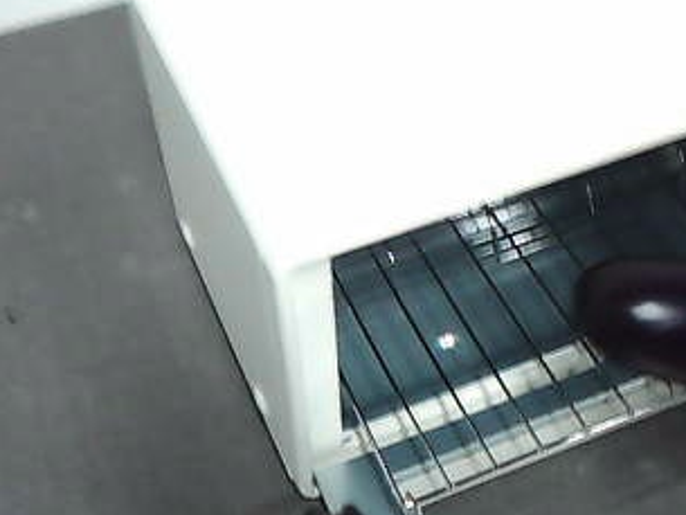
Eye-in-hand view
Find the distance between point (286, 95) and the camera. Answer in m. Number only. -> 0.413
Find the distance between point (468, 167) and the camera. Answer in m. Number only. -> 0.381
What's the camera's distance to point (109, 100) (m)? Number only. -> 0.733
Need to know if point (172, 95) is further from the camera than point (446, 142). -> Yep
What is the direct line distance between point (172, 95) and point (286, 95) (m)? Number only. -> 0.066
What distance is point (235, 498) from the camera at (m)? Number only. -> 0.523
I want to know how far point (468, 167) is from point (446, 142). Answer in m. Number only. -> 0.016
Distance from camera to point (120, 419): does it exceed 0.3 m? -> Yep
